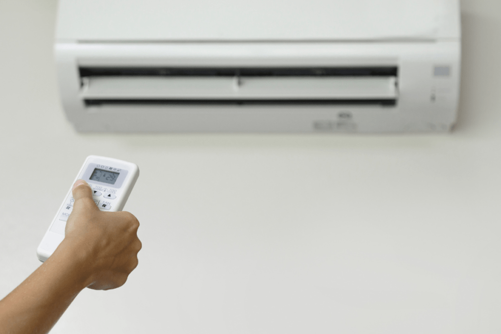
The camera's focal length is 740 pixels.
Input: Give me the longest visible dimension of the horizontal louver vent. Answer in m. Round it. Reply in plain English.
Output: Somewhere around 0.6 m.
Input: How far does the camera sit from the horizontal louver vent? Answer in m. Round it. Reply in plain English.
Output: I'd say 1.4 m.
